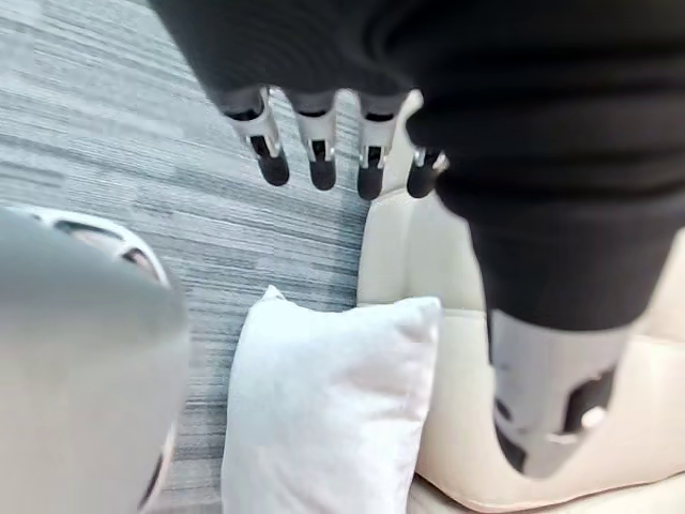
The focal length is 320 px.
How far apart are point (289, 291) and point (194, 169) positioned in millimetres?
261

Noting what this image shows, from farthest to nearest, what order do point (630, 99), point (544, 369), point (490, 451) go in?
point (490, 451) → point (544, 369) → point (630, 99)

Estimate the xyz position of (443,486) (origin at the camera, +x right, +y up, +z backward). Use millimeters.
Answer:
(99, -232, -343)

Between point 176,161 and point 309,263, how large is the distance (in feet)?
0.918

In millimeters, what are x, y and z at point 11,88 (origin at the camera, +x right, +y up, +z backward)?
(-474, 251, -439)

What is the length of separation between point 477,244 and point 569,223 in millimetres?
17

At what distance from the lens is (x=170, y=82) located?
20.83 inches

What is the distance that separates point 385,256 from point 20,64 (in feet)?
1.961

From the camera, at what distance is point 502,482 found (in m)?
0.315

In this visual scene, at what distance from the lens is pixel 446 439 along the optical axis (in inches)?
13.43

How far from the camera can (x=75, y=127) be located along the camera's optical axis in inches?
18.47

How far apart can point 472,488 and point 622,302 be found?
0.348 meters

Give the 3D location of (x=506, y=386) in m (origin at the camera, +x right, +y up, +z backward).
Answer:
(0.040, -0.030, -0.083)

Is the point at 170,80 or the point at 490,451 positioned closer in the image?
the point at 490,451

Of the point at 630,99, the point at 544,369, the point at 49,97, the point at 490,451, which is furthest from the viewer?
the point at 49,97

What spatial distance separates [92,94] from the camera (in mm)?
482

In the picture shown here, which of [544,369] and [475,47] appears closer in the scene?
[475,47]

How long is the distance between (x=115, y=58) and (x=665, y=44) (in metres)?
0.681

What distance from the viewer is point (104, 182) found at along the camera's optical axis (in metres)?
0.480

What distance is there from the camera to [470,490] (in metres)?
0.322

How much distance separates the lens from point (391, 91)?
0.216 feet

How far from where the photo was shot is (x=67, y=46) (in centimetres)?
47.2
